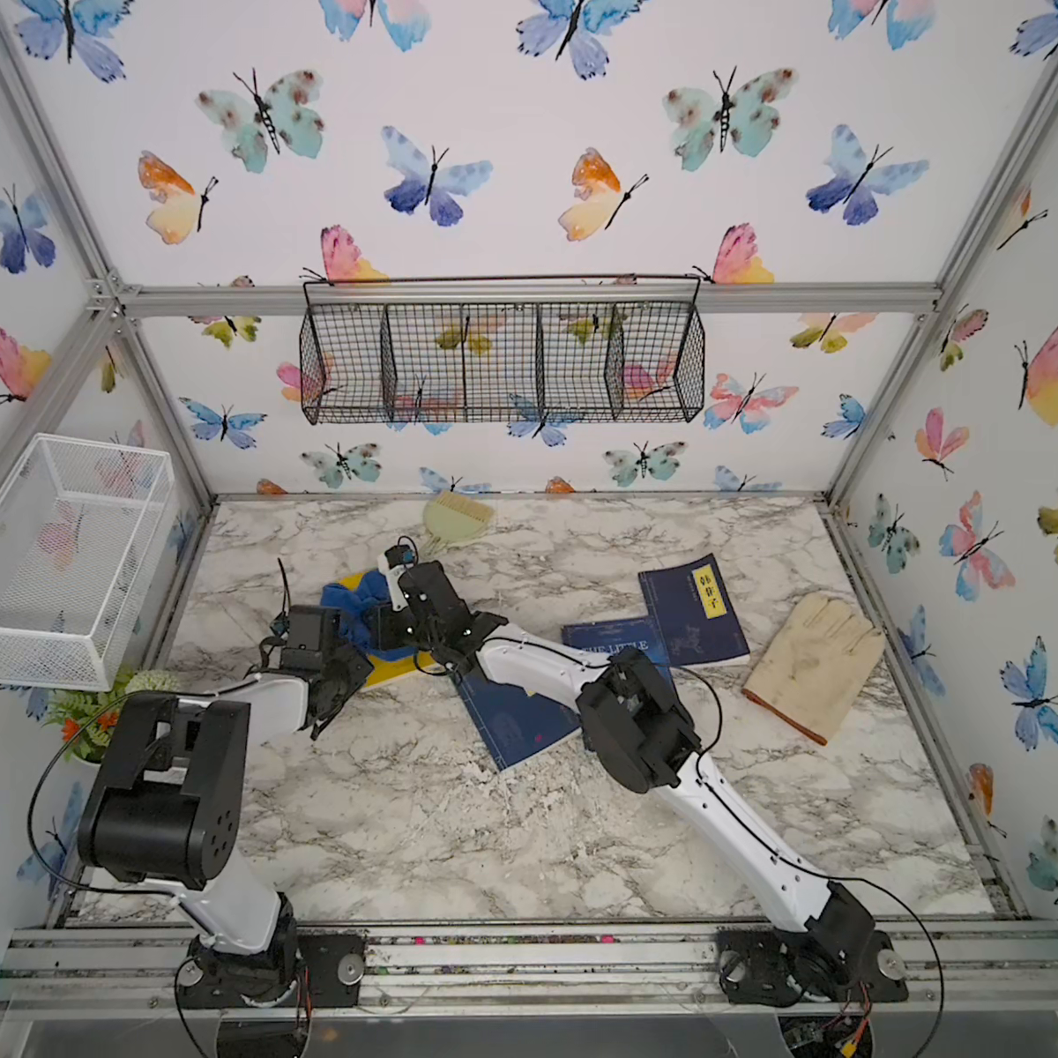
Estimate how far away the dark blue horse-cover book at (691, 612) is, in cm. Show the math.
Actual span ≈ 12.7 cm
Edges: (653, 625), (729, 600)
Span in the image = √((729 - 653)² + (625 - 600)²) = 80 px
Focal length ≈ 660 px
Depth = focal length · actual span / span in the image = 660 · 12.7 / 80 = 104.8 cm
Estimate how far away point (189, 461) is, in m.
1.180
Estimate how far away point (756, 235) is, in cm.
90.9
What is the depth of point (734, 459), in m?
1.200
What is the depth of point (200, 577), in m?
1.133
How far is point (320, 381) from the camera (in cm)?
103.5
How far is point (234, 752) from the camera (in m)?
0.499
